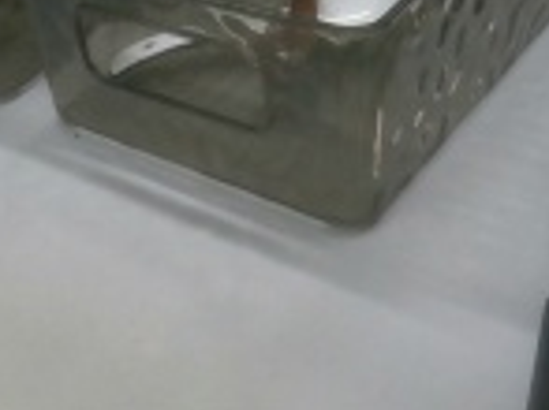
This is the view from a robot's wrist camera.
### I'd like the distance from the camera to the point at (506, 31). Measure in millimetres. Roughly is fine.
325mm.

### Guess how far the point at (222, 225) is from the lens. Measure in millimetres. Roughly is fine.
289mm.

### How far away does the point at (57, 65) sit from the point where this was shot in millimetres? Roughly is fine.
319mm.

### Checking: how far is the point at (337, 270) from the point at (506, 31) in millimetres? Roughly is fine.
120mm.

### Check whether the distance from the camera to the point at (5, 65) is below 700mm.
Yes.

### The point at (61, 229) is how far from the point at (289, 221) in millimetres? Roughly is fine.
83mm.

